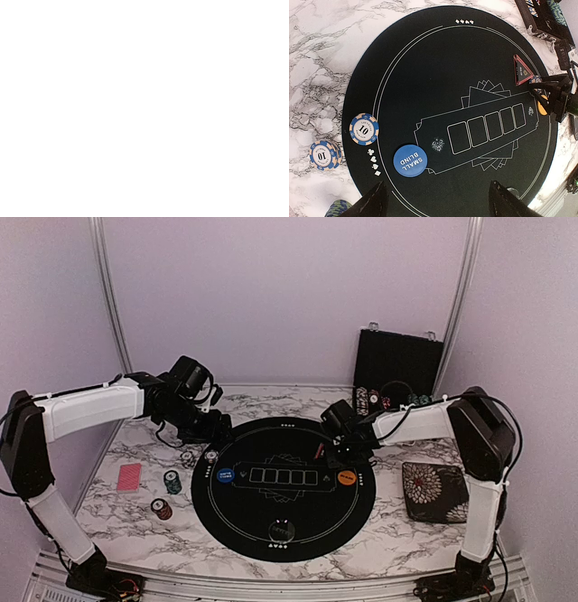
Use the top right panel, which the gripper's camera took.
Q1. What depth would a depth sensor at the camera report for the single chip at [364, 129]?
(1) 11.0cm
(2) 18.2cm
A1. 2

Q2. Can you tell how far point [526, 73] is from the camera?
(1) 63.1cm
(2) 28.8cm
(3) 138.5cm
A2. 2

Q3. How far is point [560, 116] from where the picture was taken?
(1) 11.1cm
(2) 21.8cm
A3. 2

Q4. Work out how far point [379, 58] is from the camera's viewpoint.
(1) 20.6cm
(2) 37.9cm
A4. 1

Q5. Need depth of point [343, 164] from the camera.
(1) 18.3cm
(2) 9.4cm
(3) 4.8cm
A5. 1

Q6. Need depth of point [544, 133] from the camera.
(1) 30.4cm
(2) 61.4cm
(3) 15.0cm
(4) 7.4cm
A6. 1

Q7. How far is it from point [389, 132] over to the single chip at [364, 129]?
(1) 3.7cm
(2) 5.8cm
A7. 1

